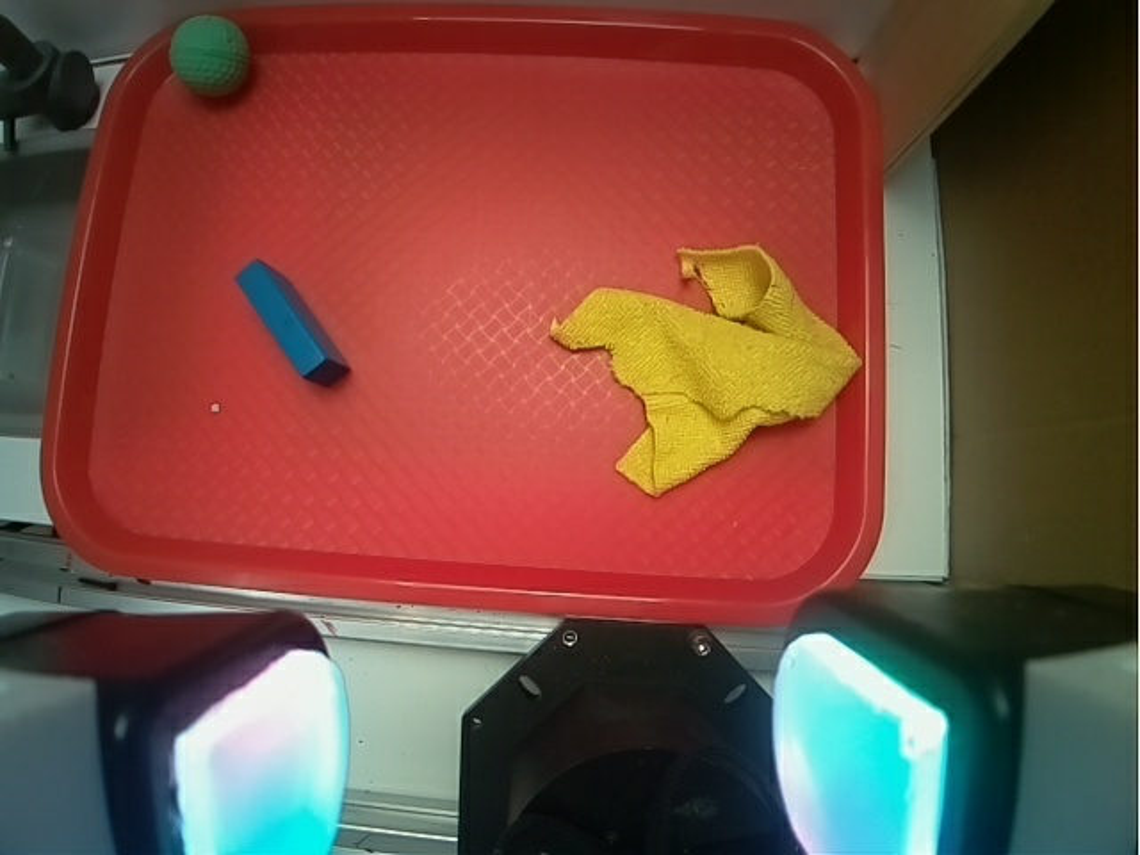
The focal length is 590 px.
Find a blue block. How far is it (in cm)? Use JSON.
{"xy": [293, 323], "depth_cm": 26.2}
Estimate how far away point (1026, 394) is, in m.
0.234
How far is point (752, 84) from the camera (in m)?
0.297
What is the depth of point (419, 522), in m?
0.281
